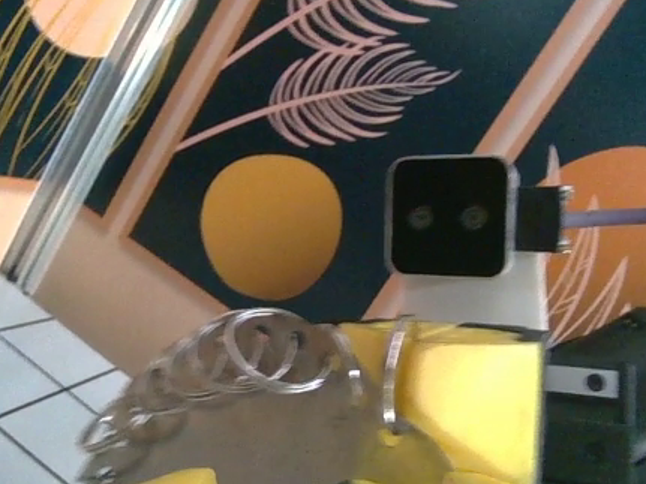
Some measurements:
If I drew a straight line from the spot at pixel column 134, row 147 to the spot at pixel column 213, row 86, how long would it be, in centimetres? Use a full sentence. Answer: The spot at pixel column 134, row 147 and the spot at pixel column 213, row 86 sit about 13.0 cm from each other.
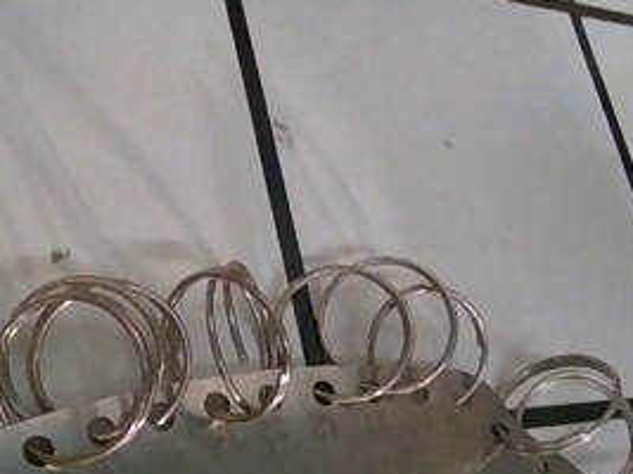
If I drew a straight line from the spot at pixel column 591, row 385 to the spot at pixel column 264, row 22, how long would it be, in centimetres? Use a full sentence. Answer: The spot at pixel column 591, row 385 and the spot at pixel column 264, row 22 sit about 9.5 cm from each other.
